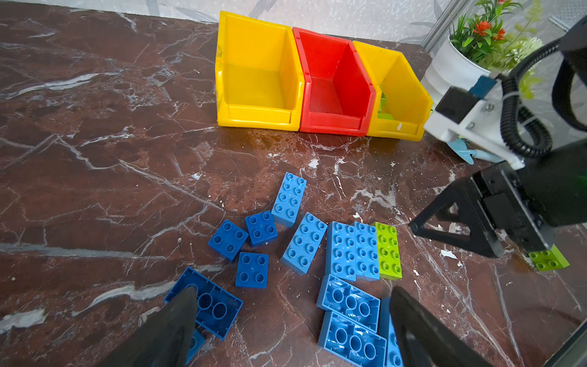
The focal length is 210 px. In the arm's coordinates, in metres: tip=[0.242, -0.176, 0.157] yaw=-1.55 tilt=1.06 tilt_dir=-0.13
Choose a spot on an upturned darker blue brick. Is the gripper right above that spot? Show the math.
Upturned darker blue brick: pixel (215, 308)
Where the gripper would land: (253, 314)
Offset right in the picture ≈ -0.038 m
Offset up in the picture ≈ 0.004 m
Picture right, in the arm's axes = (cos(yaw), sin(yaw)) = (cos(-1.55), sin(-1.55)) = (0.021, -1.000)
Picture up, in the arm's axes = (-sin(yaw), cos(yaw)) = (1.000, 0.021)
Move = offset right * picture right + offset up * picture up = -0.038 * (0.021, -1.000) + 0.004 * (1.000, 0.021) = (0.003, 0.038) m
Target = tip + move = (0.242, -0.176) + (0.003, 0.038) = (0.245, -0.138) m
Distance to move = sqrt(0.003^2 + 0.038^2) = 0.038 m
Lined up (within 0.02 m)? 0.038 >= 0.02, so no
